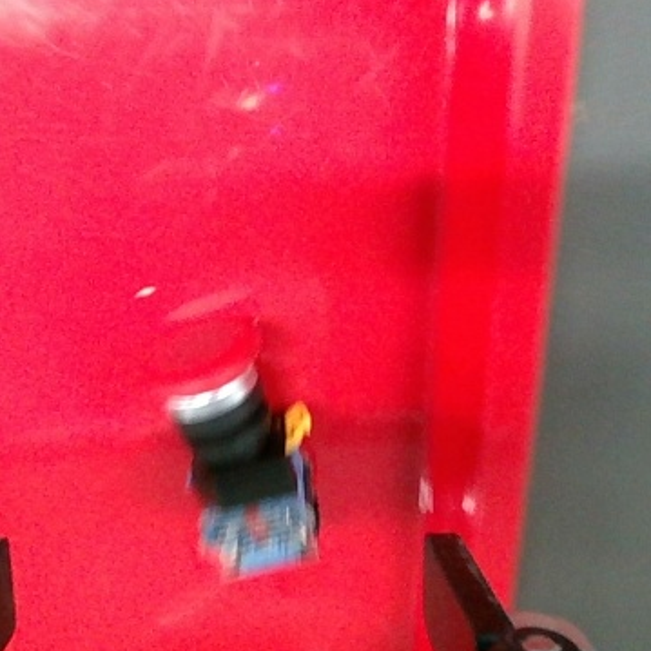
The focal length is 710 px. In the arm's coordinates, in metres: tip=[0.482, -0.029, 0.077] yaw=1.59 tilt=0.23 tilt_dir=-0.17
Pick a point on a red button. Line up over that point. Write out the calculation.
Red button: at (233, 463)
Going straight down, the gripper lands at: (237, 475)
Error right in the image ≈ -0.001 m
Error up in the image ≈ 0.003 m
Image right, in the arm's axes = (cos(yaw), sin(yaw)) = (cos(1.59), sin(1.59)) = (-0.019, 1.000)
Image up, in the arm's axes = (-sin(yaw), cos(yaw)) = (-1.000, -0.019)
Move = error right × image right + error up × image up = -0.001 × (-0.019, 1.000) + 0.003 × (-1.000, -0.019) = (-0.003, -0.001) m
New position = tip + move = (0.482, -0.029) + (-0.003, -0.001) = (0.479, -0.030) m
Distance to move = √((-0.003)² + (-0.001)²) = 0.003 m
Lined up before moving (within 0.02 m)? 0.003 < 0.02, so yes
